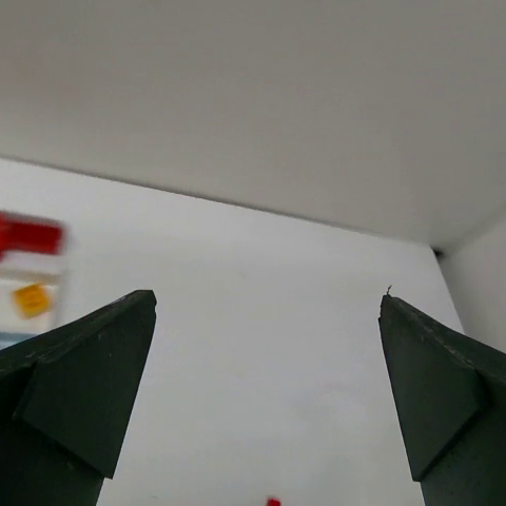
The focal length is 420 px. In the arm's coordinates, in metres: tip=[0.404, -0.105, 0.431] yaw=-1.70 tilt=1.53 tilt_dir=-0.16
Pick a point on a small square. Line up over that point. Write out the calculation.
Small square: pixel (32, 297)
Going straight down, the gripper lands at: (91, 472)
Gap right in the image ~ -0.116 m
Gap up in the image ~ 0.174 m
Image right, in the arm's axes = (cos(yaw), sin(yaw)) = (cos(-1.70), sin(-1.70)) = (-0.129, -0.992)
Image up, in the arm's axes = (-sin(yaw), cos(yaw)) = (0.992, -0.129)
Move = gap right * image right + gap up * image up = -0.116 * (-0.129, -0.992) + 0.174 * (0.992, -0.129) = (0.188, 0.093) m
New position = tip + move = (0.404, -0.105) + (0.188, 0.093) = (0.592, -0.012) m
Length of the move = sqrt(0.188**2 + 0.093**2) = 0.210 m
Already lined up (within 0.02 m)? 0.210 >= 0.02, so no
